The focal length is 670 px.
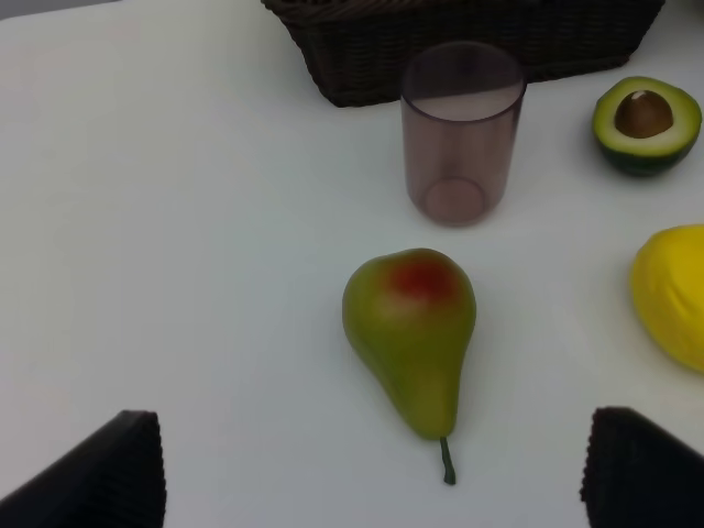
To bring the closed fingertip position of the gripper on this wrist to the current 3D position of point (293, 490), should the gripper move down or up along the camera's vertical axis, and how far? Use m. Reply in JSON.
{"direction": "down", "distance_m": 0.083}

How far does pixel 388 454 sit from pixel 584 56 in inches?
12.94

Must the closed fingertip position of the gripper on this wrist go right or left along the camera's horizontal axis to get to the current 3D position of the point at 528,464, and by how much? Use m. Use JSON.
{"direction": "right", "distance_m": 0.084}

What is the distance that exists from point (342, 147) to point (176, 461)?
24.5 cm

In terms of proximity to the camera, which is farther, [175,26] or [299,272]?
[175,26]

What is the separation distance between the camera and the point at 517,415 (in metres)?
0.36

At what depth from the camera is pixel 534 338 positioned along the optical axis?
38.6 centimetres

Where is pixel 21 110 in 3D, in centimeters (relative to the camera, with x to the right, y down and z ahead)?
(-25.6, -12.0, 51.1)

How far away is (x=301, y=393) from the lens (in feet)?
1.22

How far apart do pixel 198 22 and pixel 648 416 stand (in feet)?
1.52

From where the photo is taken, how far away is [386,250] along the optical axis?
42.9 cm

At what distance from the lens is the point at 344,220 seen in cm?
44.5

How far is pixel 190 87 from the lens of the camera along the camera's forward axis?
0.53 m

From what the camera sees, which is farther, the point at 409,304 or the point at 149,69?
the point at 149,69

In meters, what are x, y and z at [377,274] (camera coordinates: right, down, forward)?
(0.010, 0.003, 0.345)

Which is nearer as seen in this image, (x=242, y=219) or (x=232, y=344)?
(x=232, y=344)

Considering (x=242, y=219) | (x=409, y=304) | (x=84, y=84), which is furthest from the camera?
(x=84, y=84)

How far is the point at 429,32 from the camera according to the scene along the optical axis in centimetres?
45.0

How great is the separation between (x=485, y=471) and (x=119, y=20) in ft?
1.56

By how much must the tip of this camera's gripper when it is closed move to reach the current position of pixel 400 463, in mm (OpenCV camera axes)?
(19, 71, 224)

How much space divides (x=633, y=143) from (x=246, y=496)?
0.31m

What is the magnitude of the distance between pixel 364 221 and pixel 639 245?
0.17 metres

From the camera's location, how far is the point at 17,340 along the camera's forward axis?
0.40 metres

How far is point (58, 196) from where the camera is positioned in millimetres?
461

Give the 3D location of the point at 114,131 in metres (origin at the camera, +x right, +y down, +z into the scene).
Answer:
(-0.180, -0.101, 0.497)

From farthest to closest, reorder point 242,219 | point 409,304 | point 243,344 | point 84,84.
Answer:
point 84,84
point 242,219
point 243,344
point 409,304

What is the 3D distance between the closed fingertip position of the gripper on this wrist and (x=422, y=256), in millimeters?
229
